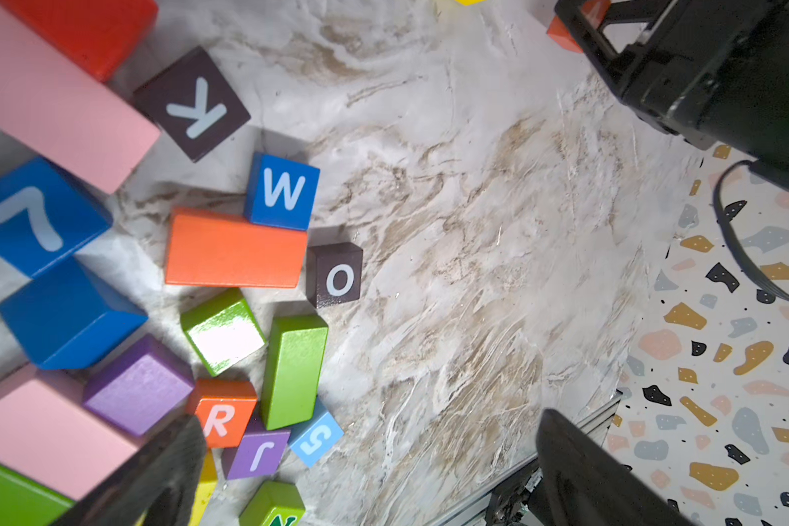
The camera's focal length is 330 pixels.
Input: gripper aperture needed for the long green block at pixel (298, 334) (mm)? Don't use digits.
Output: Thirty-one millimetres
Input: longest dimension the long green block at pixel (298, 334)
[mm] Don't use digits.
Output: Sixty-three millimetres
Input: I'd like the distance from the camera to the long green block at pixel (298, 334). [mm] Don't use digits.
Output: One hundred eighty-four millimetres
